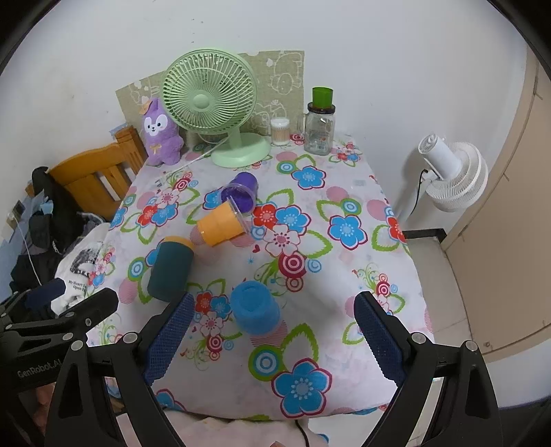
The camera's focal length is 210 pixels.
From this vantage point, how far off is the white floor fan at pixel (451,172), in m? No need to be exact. 0.52 m
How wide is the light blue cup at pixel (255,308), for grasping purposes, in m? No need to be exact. 0.06 m
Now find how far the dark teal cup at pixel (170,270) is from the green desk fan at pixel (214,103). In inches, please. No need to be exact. 13 in
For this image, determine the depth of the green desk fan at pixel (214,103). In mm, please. 363 mm
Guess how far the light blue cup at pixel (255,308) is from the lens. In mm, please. 252 mm
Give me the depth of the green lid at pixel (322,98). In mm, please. 437 mm
